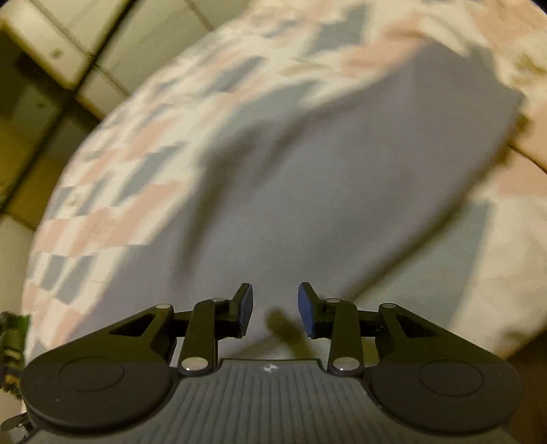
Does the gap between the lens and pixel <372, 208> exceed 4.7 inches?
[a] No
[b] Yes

[b] Yes

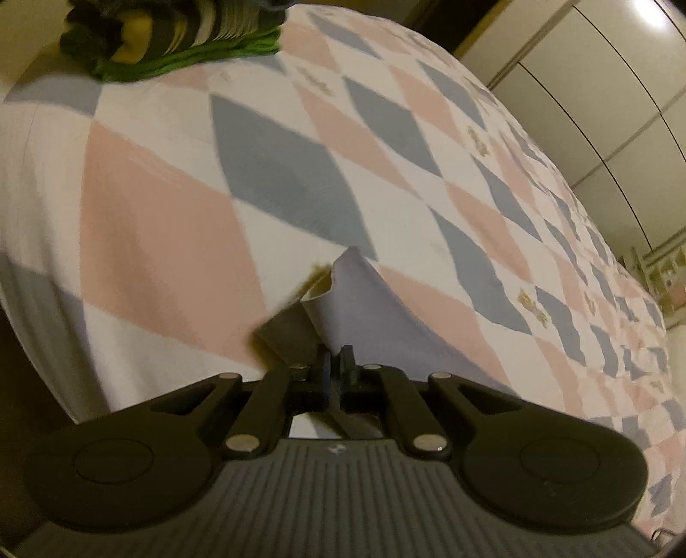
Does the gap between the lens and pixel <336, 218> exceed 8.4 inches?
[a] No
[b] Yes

[b] Yes

